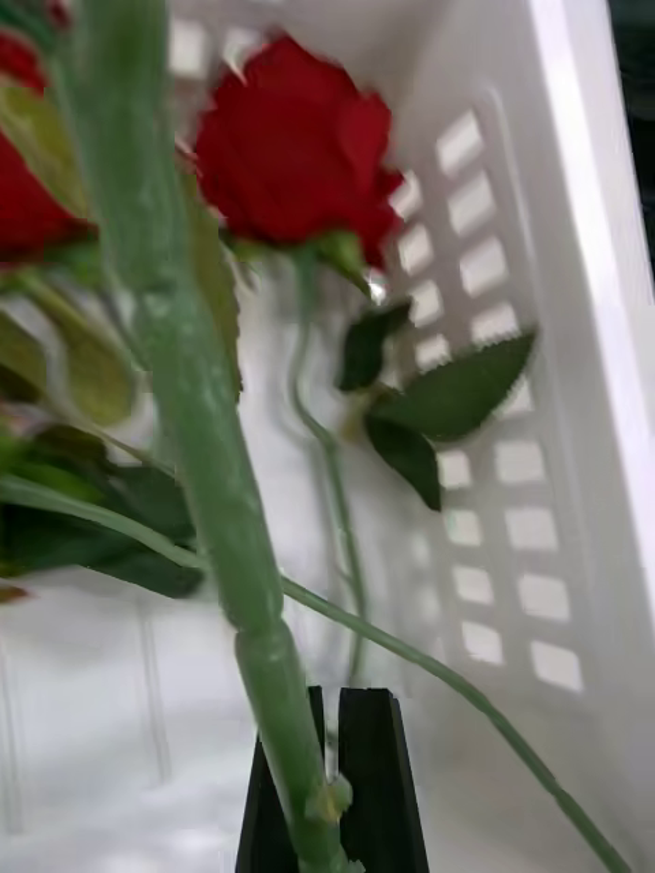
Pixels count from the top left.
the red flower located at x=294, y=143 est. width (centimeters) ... 6.6
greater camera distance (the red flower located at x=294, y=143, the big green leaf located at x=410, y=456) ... big green leaf
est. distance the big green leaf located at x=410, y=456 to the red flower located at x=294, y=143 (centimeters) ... 12.6
